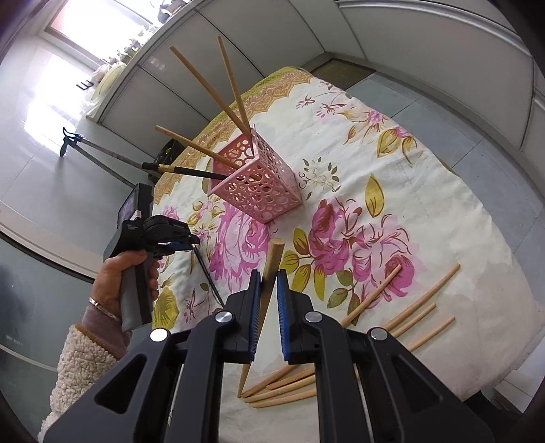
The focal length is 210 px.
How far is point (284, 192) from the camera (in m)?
0.26
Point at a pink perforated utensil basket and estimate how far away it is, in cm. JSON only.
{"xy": [264, 188], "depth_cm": 24.7}
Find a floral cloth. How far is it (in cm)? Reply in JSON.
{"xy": [383, 205], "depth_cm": 20.6}
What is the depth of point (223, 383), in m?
0.23
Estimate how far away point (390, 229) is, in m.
0.19
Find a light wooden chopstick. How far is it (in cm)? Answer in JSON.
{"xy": [273, 270], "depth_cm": 11.9}
